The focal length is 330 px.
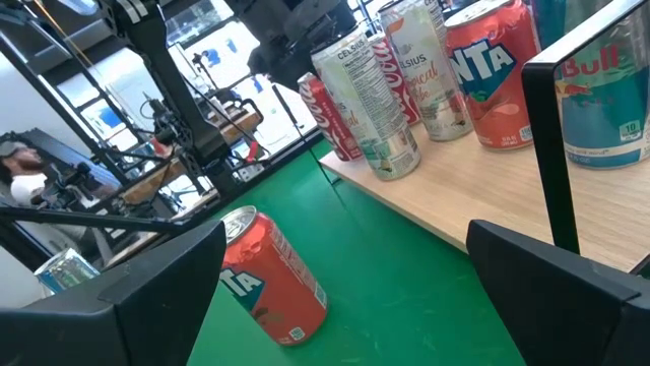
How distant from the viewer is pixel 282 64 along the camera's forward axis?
16.06 inches

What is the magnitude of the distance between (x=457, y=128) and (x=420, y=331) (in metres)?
0.214

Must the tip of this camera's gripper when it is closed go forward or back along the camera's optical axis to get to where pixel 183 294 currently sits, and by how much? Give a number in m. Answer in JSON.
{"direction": "back", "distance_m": 0.031}

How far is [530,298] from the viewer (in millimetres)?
83

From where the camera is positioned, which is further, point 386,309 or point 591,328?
point 386,309

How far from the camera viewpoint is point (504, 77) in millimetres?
257

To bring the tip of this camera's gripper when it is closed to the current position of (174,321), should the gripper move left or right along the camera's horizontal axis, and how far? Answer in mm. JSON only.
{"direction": "left", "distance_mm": 44}

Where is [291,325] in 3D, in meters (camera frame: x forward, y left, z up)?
(0.285, 0.026, -0.123)

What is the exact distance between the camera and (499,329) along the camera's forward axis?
0.223 meters

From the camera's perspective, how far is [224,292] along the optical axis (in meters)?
0.435

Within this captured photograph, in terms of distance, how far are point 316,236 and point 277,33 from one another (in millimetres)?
247

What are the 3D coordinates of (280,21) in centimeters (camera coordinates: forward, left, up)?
(35.2, 4.4, 17.3)

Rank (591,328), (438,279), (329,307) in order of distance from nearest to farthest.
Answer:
1. (591,328)
2. (438,279)
3. (329,307)

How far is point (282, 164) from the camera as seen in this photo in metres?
0.733

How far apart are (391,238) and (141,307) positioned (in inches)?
12.43

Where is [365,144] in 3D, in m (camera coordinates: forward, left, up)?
(0.344, -0.045, 0.040)

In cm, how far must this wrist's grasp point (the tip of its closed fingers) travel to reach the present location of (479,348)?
17.3

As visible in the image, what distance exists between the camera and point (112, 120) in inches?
109.90

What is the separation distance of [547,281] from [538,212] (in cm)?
17.9

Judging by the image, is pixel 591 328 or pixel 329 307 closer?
pixel 591 328

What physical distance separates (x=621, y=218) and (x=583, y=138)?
59 mm

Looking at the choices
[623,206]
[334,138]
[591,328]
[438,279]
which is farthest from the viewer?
[334,138]

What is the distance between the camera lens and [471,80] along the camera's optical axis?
0.271 metres

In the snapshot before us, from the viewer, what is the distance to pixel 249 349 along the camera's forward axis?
1.080 ft

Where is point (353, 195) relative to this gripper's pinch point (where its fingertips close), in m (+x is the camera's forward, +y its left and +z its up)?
(0.359, -0.035, 0.001)

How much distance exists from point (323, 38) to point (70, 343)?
0.334 meters
